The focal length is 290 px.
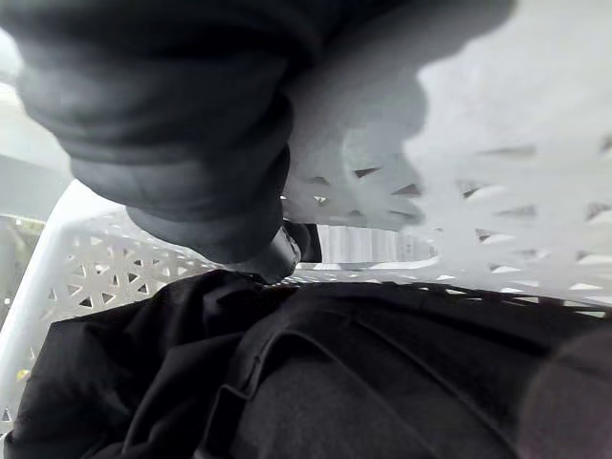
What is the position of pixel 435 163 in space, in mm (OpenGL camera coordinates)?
(29, 16, -62)

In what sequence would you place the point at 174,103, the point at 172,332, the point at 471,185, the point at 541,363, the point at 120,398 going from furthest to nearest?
the point at 172,332 → the point at 120,398 → the point at 541,363 → the point at 471,185 → the point at 174,103

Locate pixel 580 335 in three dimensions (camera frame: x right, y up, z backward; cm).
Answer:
(9.1, -3.1, -9.2)

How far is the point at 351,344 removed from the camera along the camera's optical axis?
0.340ft

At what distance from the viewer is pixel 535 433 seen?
76 millimetres

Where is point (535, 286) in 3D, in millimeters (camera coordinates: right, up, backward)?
(82, -16, -100)

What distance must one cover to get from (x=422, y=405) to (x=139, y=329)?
0.133 metres

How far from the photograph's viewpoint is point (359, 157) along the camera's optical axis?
2.66 inches

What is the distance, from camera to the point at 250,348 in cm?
12.0

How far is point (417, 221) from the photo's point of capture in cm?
8.5

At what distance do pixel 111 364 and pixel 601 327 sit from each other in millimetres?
192

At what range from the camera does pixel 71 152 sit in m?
0.054

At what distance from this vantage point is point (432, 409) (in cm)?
8.4

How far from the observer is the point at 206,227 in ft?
0.225

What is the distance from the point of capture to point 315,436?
3.53 inches

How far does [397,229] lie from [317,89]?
2.19 inches

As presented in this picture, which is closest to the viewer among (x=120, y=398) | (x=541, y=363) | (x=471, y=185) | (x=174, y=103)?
(x=174, y=103)

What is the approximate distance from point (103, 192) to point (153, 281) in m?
0.143

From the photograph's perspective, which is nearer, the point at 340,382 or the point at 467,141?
the point at 467,141

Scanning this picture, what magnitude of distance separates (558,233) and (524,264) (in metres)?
0.021

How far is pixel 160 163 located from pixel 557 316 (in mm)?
132

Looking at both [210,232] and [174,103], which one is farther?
[210,232]

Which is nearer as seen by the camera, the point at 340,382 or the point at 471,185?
the point at 471,185
